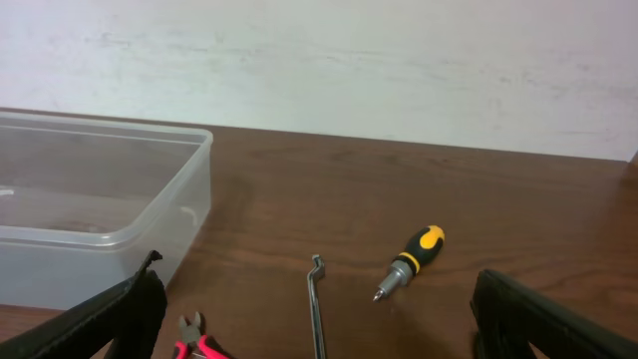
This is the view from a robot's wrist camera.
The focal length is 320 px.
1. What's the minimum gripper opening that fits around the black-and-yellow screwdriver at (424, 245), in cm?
2.5 centimeters
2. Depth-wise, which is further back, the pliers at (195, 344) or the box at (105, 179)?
The box
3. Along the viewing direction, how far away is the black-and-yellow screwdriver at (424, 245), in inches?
13.0 inches
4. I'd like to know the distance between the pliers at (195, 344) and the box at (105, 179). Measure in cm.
22.3 centimeters
